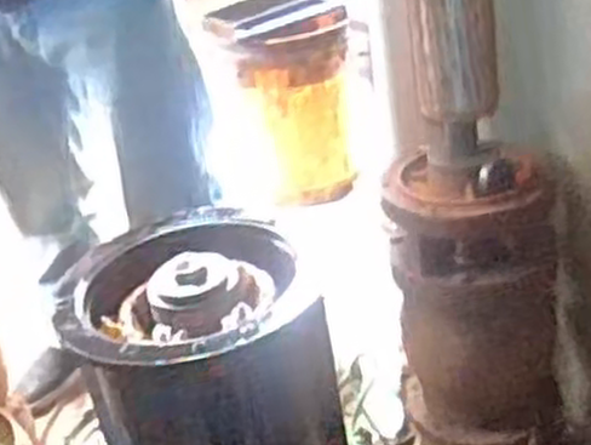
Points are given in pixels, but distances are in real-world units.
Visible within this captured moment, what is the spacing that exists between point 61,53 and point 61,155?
8.83 inches

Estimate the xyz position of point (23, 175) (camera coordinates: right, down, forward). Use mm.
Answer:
(-406, -71, 1439)

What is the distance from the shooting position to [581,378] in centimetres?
131.1

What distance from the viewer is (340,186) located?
6.752 ft

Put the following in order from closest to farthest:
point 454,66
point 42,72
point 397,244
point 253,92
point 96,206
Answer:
point 454,66, point 397,244, point 42,72, point 96,206, point 253,92

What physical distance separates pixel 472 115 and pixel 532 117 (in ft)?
0.633

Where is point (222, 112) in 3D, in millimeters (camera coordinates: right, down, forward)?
(-148, -222, 1927)

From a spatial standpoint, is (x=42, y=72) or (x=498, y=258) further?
(x=42, y=72)

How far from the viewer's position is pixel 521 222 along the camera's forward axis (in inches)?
46.47

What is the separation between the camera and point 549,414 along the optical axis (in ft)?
4.014

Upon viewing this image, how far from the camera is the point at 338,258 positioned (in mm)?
2100

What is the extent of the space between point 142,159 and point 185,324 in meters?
0.663

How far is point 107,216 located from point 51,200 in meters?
0.126

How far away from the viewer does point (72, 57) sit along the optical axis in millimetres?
1247

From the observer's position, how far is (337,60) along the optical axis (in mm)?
1894

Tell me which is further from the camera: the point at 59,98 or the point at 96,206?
the point at 96,206

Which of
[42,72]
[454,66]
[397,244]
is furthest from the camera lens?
[42,72]

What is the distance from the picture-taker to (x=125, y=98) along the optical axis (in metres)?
1.231

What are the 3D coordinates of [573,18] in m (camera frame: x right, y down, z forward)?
(0.331, -0.242, 1.125)

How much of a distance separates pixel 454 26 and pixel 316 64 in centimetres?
84.3

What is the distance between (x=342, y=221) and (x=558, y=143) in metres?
0.879

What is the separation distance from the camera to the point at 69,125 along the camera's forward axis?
1.444m

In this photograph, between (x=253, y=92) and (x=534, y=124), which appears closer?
(x=534, y=124)
